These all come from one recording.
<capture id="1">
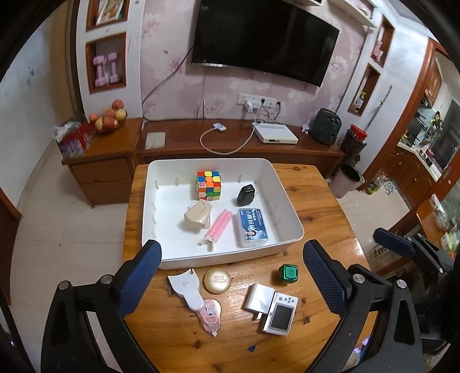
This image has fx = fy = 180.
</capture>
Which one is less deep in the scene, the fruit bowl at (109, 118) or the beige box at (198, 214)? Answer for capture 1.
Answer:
The beige box, it seems.
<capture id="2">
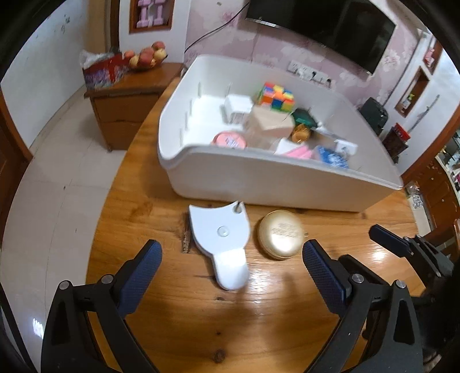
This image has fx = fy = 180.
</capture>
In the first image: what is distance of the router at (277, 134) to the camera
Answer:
Around 1.234 meters.
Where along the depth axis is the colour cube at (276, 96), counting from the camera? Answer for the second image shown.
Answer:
0.249 meters or so.
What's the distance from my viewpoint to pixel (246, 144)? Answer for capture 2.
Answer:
Depth: 0.227 meters.
